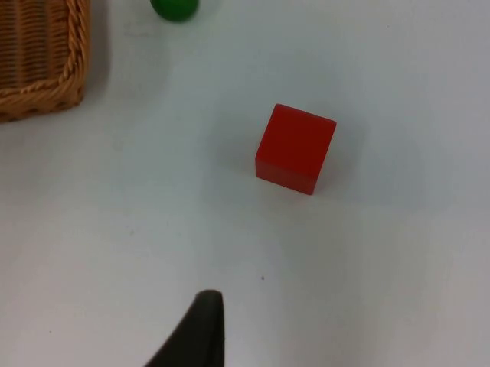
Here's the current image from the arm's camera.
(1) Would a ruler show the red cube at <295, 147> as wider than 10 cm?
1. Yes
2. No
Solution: 2
